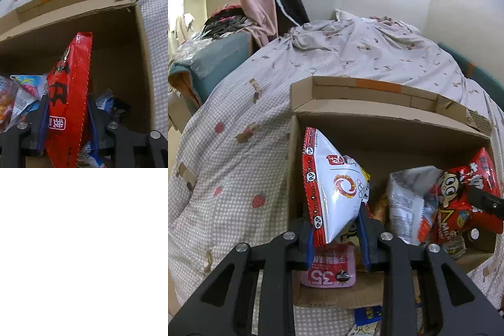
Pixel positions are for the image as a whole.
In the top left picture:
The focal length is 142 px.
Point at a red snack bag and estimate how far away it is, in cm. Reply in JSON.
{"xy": [69, 94], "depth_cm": 9.6}
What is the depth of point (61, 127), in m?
0.094
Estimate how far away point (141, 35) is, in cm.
10.0
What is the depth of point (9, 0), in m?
0.546
